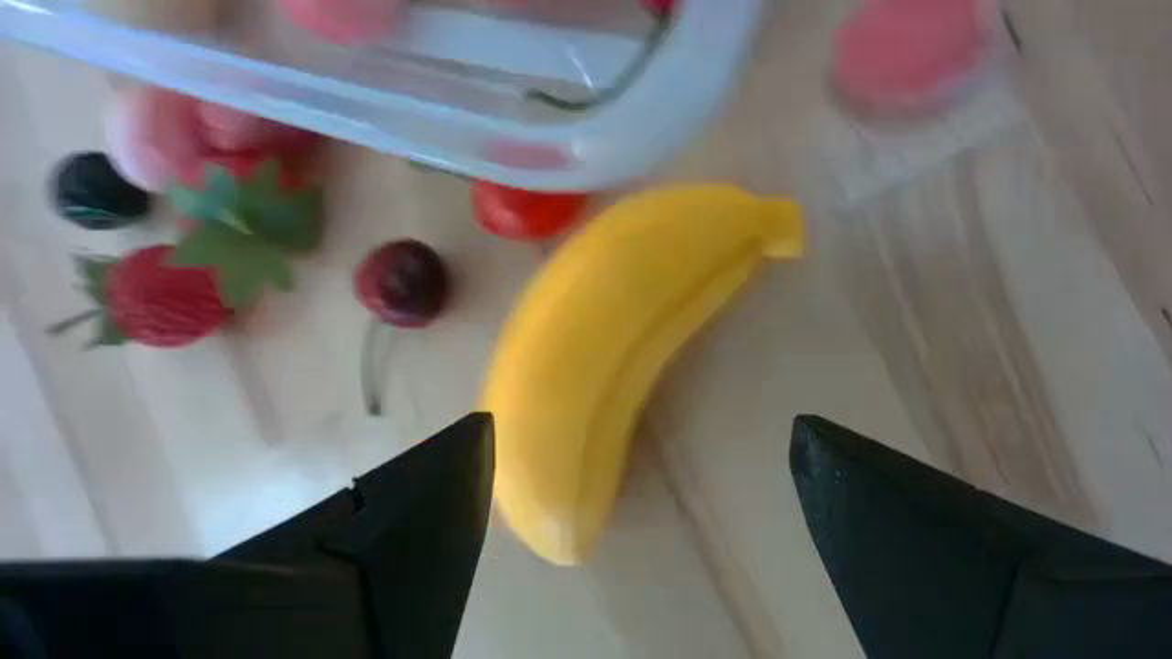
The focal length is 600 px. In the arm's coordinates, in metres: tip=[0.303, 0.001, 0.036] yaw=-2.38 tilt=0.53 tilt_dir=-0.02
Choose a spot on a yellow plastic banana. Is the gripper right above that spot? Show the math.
Yellow plastic banana: at (614, 348)
Spot straight below the gripper: (689, 416)
Error right in the image ≈ -0.007 m
Error up in the image ≈ 0.017 m
Image right, in the arm's axes = (cos(yaw), sin(yaw)) = (cos(-2.38), sin(-2.38)) = (-0.724, -0.690)
Image up, in the arm's axes = (-sin(yaw), cos(yaw)) = (0.690, -0.724)
Move = error right × image right + error up × image up = -0.007 × (-0.724, -0.690) + 0.017 × (0.690, -0.724) = (0.017, -0.007) m
Target = tip + move = (0.303, 0.001) + (0.017, -0.007) = (0.320, -0.006) m
Length of the move = √(0.017² + (-0.007)²) = 0.018 m
Lined up (within 0.02 m)? 0.018 < 0.02, so yes
